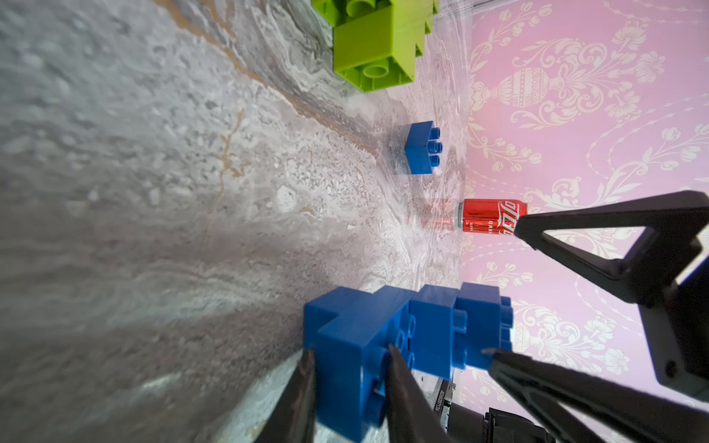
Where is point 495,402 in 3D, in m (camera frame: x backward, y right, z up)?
(-0.662, 0.381, -0.462)

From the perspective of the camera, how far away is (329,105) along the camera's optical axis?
123mm

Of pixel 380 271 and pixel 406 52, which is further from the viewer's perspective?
pixel 380 271

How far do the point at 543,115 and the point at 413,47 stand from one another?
1.970ft

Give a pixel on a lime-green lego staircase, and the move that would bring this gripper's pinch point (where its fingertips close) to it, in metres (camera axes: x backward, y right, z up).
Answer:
[374, 41], offset (-0.015, 0.010, 0.123)

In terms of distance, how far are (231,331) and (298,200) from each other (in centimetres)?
5.2

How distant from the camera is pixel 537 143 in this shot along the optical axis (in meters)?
0.567

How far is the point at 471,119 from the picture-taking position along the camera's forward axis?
628 millimetres

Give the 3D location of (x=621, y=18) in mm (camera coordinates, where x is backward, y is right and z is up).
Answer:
(-483, 525, 363)

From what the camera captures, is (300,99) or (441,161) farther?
(441,161)

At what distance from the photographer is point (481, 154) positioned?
62.3 cm

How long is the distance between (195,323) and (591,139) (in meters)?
0.732

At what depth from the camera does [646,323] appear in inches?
5.70

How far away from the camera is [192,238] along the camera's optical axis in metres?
0.071

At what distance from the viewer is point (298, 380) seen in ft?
0.249

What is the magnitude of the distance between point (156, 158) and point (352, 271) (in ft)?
0.361

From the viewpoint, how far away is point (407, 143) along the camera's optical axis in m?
0.220

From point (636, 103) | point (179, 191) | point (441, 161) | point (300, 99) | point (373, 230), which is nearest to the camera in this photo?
point (179, 191)
